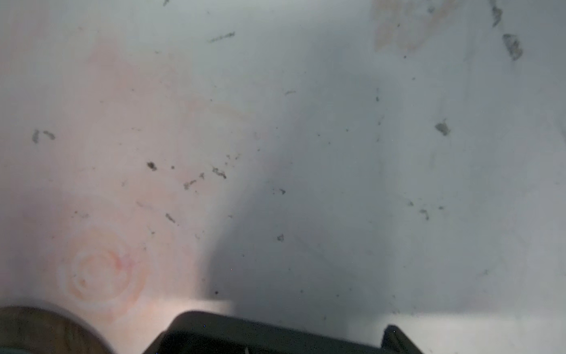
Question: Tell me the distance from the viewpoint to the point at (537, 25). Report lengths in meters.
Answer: 0.094 metres

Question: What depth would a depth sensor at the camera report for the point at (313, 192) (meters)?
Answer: 0.103 metres

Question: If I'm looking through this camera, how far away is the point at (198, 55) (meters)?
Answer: 0.100 metres

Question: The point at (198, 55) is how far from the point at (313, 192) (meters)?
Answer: 0.063 metres

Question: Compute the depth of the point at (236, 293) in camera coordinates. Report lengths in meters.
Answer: 0.108 metres

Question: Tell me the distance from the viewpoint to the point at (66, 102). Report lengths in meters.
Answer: 0.103 metres

